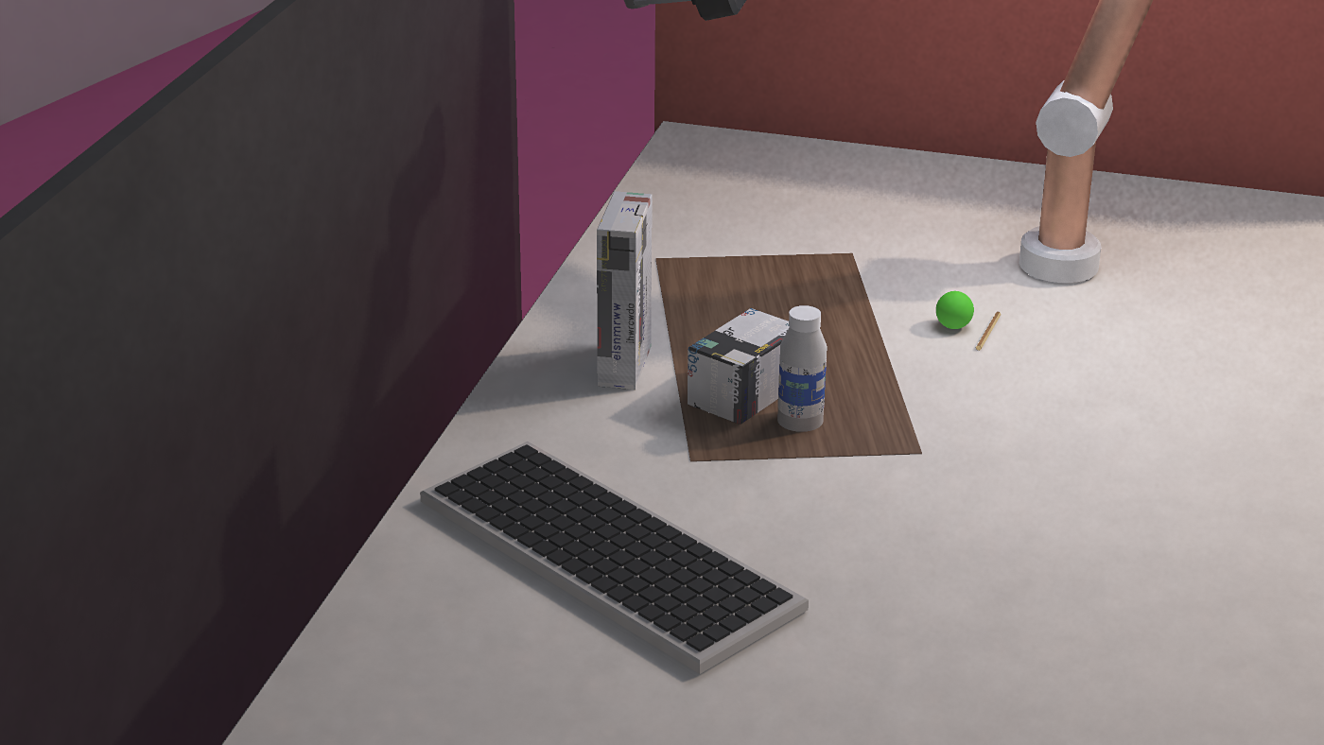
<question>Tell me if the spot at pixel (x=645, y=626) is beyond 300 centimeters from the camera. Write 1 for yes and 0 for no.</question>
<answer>0</answer>
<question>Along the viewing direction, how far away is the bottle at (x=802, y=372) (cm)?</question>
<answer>about 210 centimeters</answer>
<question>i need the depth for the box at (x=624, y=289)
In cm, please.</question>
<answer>about 215 centimeters</answer>
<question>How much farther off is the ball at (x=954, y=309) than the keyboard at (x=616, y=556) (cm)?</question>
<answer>about 38 centimeters</answer>
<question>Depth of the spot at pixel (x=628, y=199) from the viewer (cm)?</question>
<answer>about 218 centimeters</answer>
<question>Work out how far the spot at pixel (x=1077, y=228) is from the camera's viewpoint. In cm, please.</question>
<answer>about 240 centimeters</answer>
